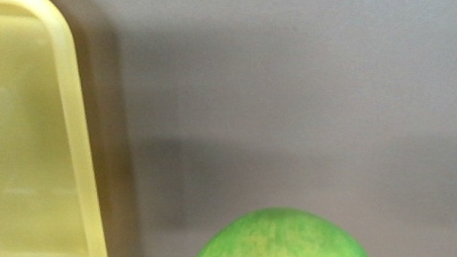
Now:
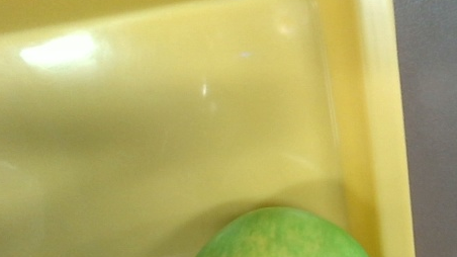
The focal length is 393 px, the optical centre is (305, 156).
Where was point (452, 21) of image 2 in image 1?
[145, 56]
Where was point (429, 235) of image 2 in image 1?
[135, 181]
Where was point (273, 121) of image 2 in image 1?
[31, 90]
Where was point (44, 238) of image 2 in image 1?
out of view
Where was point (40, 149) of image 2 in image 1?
out of view
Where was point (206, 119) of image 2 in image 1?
out of view
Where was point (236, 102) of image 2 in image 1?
[8, 74]
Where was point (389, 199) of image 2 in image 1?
[77, 149]
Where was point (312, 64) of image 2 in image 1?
[54, 63]
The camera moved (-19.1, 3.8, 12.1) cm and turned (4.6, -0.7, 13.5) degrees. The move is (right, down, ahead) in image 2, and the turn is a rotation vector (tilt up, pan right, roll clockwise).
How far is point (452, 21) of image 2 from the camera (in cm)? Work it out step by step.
Same point in image 1: (145, 56)
Lens distortion: small
With the camera's turn undone = (145, 56) rotated by (-4.6, 0.7, -13.5) degrees = (138, 128)
Disparity in x = 138 - 452 = -314 px
Pixels from centre = 138 - 305 = -167 px
Depth = (focal length × move right - pixels from centre × move ahead) / disparity = (393 × (-19.1) - (-167) × 12.1) / (-314) = (-7506.3 - (-2020.7)) / (-314) = -5485.6 / (-314) = 17.5 cm
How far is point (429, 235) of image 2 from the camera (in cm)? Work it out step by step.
Same point in image 1: (135, 181)
Lens distortion: small
With the camera's turn undone = (135, 181) rotated by (-4.6, 0.7, -13.5) degrees = (153, 251)
Disparity in x = 153 - 429 = -276 px
Pixels from centre = 153 - 305 = -152 px
Depth = (focal length × move right - pixels from centre × move ahead) / disparity = (393 × (-19.1) - (-152) × 12.1) / (-276) = (-7506.3 - (-1839.2)) / (-276) = -5667.1 / (-276) = 20.5 cm
